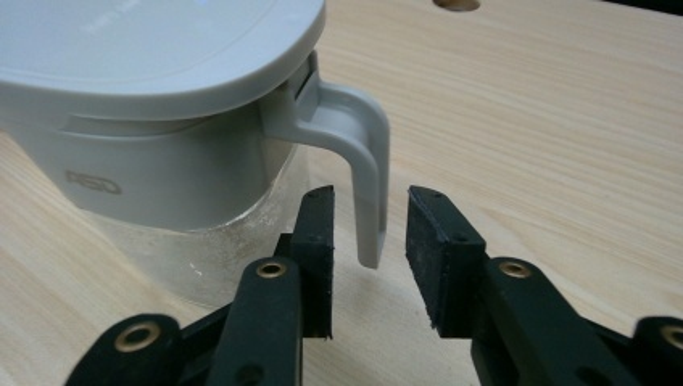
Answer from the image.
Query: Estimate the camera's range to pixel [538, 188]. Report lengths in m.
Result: 0.199 m
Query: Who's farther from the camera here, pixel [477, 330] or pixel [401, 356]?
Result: Pixel [401, 356]
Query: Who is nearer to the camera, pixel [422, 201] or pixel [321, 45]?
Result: Pixel [422, 201]
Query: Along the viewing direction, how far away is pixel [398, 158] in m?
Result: 0.215 m
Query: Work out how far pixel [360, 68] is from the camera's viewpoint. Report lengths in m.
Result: 0.280 m
